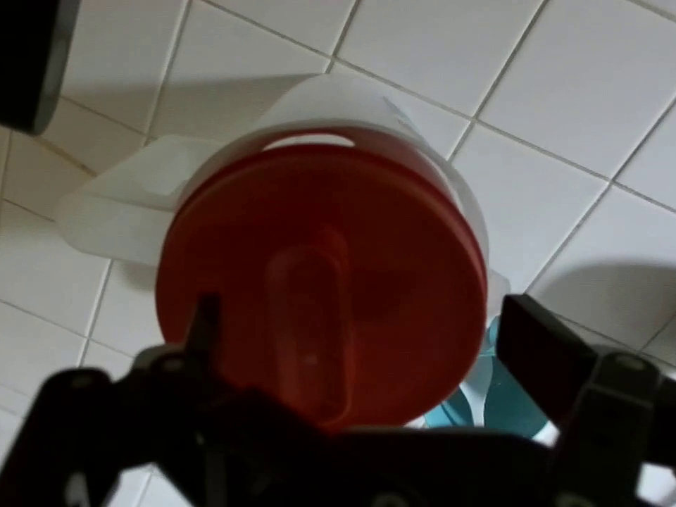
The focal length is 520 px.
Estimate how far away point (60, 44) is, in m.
0.18
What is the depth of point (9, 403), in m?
0.58
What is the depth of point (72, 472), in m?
0.08
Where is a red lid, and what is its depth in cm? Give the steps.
Pixel: (328, 241)
Endpoints: (160, 265), (485, 306)
Size in pixels = √((485 − 160)² + (306 − 265)²) = 328 px
Physical size ≈ 11.1 cm
Distance = focal length × physical size ÷ size in pixels = 520 × 11.1 ÷ 328 = 17.6 cm
